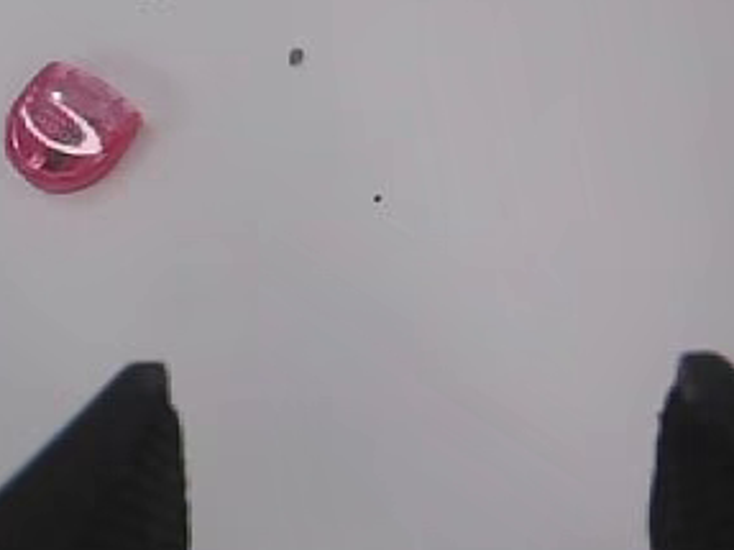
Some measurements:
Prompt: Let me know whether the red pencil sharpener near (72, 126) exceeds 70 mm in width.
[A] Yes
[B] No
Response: B

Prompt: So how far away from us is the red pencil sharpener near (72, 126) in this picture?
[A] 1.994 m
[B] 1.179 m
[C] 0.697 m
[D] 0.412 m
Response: D

